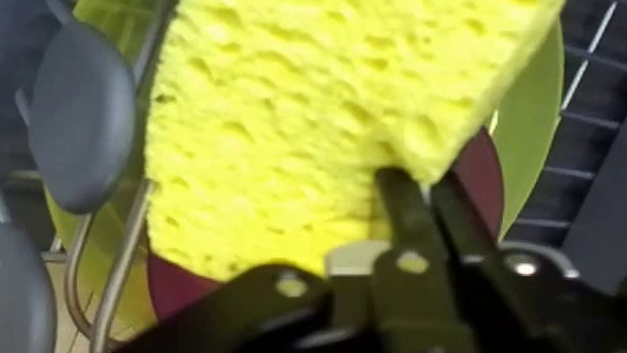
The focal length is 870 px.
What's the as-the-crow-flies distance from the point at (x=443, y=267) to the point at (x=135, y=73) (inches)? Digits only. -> 3.9
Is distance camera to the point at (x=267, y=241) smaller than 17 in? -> Yes
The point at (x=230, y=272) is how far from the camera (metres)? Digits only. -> 0.180
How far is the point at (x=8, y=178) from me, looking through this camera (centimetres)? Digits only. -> 26.7
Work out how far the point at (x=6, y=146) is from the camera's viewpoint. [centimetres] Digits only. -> 29.9
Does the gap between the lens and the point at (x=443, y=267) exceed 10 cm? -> Yes
